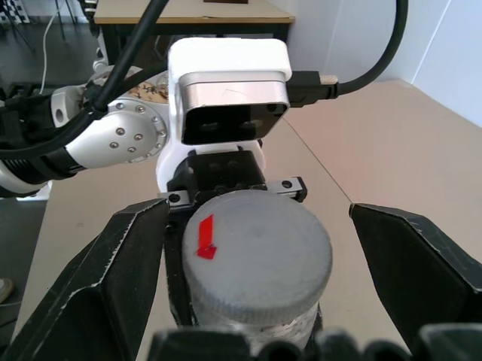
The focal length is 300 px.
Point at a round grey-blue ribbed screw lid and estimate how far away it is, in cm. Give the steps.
Location: (256, 259)
Endpoints: (183, 257), (331, 257)
Size in the image = 331 − 183 = 148 px
True size ≈ 4.6 cm
Distance = focal length × true size ÷ size in the image = 300 × 4.6 ÷ 148 = 9.3 cm
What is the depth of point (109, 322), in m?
0.061
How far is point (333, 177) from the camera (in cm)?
45.6
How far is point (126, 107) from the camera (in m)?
0.191
